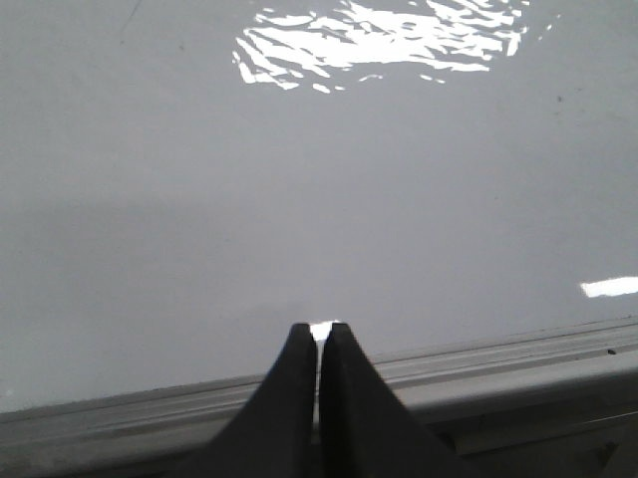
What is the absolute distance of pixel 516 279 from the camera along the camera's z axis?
176 millimetres

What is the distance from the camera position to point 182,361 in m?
0.151

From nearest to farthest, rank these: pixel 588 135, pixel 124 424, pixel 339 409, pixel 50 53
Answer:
pixel 339 409 → pixel 124 424 → pixel 50 53 → pixel 588 135

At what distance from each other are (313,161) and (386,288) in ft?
0.168

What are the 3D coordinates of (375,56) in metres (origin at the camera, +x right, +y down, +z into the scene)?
(0.022, -0.064, 0.193)

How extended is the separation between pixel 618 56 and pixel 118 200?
0.680 feet

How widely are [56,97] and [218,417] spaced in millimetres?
113

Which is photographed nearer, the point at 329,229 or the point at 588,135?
the point at 329,229

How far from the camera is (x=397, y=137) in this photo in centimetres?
18.3

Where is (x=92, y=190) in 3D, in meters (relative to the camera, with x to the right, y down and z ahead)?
(-0.073, -0.009, 0.159)

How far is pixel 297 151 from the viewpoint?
17.5 centimetres

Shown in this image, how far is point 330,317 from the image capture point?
0.531ft

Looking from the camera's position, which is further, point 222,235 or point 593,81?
point 593,81

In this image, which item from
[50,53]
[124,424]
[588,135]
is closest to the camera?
[124,424]

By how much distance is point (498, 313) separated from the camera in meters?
0.171

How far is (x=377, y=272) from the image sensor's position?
0.169 meters

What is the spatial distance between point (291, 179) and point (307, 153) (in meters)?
0.012

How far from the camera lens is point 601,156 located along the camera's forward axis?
7.66 inches

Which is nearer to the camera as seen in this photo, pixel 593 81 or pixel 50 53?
pixel 50 53

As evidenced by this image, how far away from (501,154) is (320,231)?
0.077 m

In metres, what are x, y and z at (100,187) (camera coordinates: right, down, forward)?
(-0.071, -0.010, 0.160)

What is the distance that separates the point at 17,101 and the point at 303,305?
0.371 feet

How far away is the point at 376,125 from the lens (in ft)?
0.601
